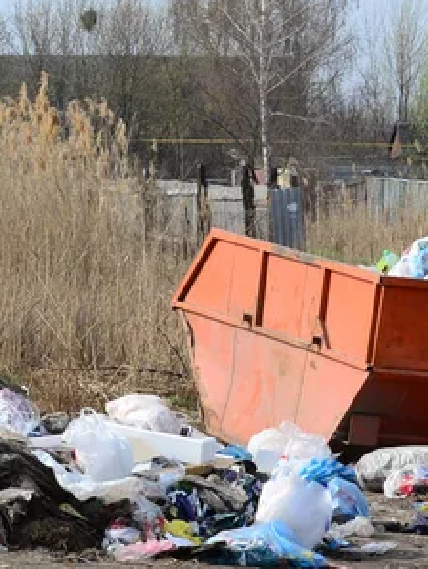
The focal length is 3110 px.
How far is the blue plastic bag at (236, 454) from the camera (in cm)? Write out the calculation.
Endpoints: (220, 447), (252, 459)
True size ≈ 19.2 cm
Size in pixels = √((252 − 220)² + (459 − 447)²) = 34 px
Distance from the camera = focal length × true size ÷ size in pixels = 3110 × 19.2 ÷ 34 = 1756.2 cm
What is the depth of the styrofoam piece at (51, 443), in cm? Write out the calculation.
Endpoints: (27, 443), (68, 442)
True size ≈ 21.1 cm
Size in pixels = √((68 − 27)² + (443 − 442)²) = 41 px
Distance from the camera = focal length × true size ÷ size in pixels = 3110 × 21.1 ÷ 41 = 1600.5 cm
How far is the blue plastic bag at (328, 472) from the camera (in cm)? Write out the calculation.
Endpoints: (299, 472), (355, 472)
True size ≈ 28.4 cm
Size in pixels = 355 − 299 = 56 px
Distance from the camera = focal length × true size ÷ size in pixels = 3110 × 28.4 ÷ 56 = 1577.2 cm
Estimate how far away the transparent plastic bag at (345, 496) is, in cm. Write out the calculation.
Endpoints: (339, 477), (339, 521)
True size ≈ 21.5 cm
Size in pixels = 521 − 477 = 44 px
Distance from the camera = focal length × true size ÷ size in pixels = 3110 × 21.5 ÷ 44 = 1519.7 cm
